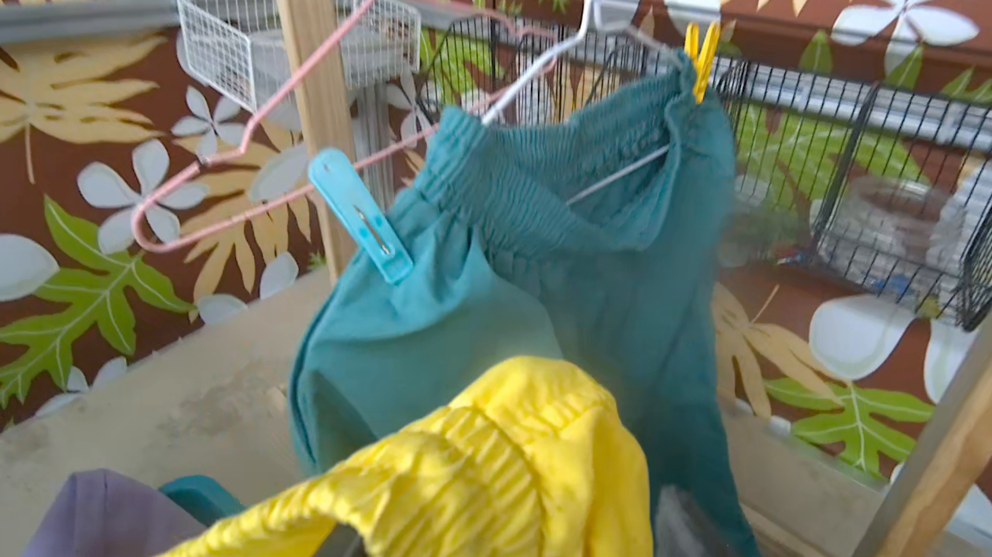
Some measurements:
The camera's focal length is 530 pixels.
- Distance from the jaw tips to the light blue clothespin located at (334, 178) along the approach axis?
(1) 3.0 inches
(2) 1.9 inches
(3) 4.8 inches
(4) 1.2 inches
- 3
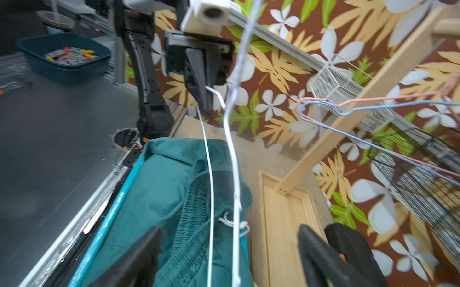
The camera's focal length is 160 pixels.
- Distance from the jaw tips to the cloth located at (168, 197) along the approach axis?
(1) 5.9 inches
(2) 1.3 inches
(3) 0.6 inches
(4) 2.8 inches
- 1
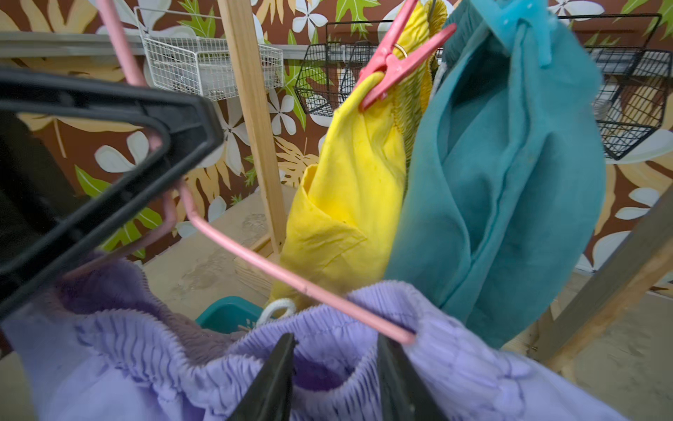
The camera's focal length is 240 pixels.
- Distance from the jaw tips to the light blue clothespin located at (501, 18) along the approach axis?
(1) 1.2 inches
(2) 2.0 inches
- 2
